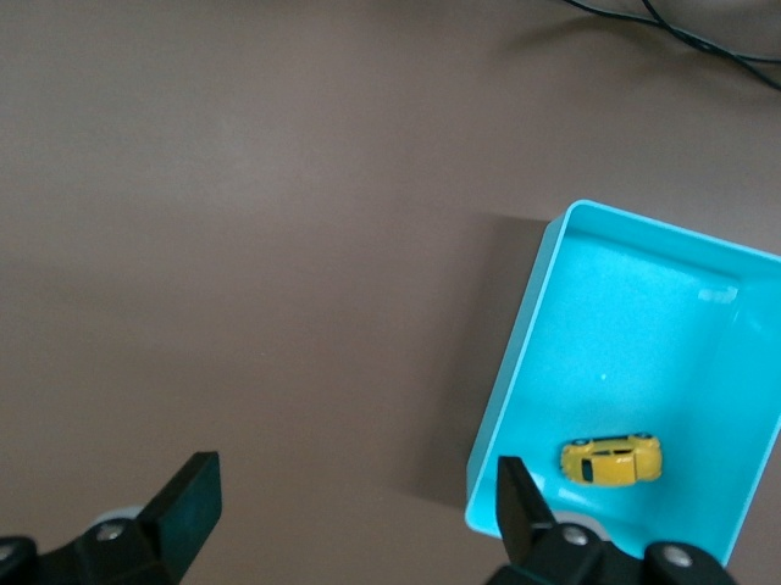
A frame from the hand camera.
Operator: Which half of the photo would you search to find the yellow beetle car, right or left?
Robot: Right
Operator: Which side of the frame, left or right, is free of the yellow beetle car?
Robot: Left
